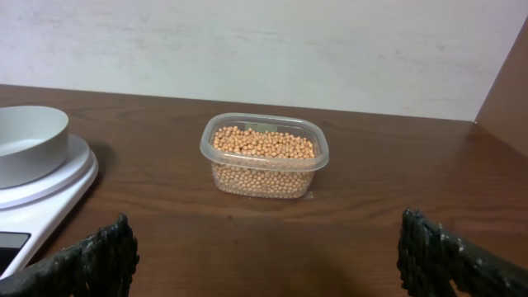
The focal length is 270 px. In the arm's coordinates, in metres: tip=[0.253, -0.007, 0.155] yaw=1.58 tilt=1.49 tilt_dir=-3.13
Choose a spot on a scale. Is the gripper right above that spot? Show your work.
Scale: pixel (37, 202)
Spot straight below the gripper: below the picture
Error right in the picture ~ -0.234 m
Error up in the picture ~ 0.151 m
Picture right, in the arm's axes = (cos(yaw), sin(yaw)) = (cos(1.58), sin(1.58)) = (-0.009, 1.000)
Picture up, in the arm's axes = (-sin(yaw), cos(yaw)) = (-1.000, -0.009)
Move = error right * picture right + error up * picture up = -0.234 * (-0.009, 1.000) + 0.151 * (-1.000, -0.009) = (-0.149, -0.235) m
New position = tip + move = (0.253, -0.007) + (-0.149, -0.235) = (0.104, -0.242) m
Length of the move = sqrt((-0.149)**2 + (-0.235)**2) = 0.278 m
Lined up (within 0.02 m)? 0.278 >= 0.02, so no
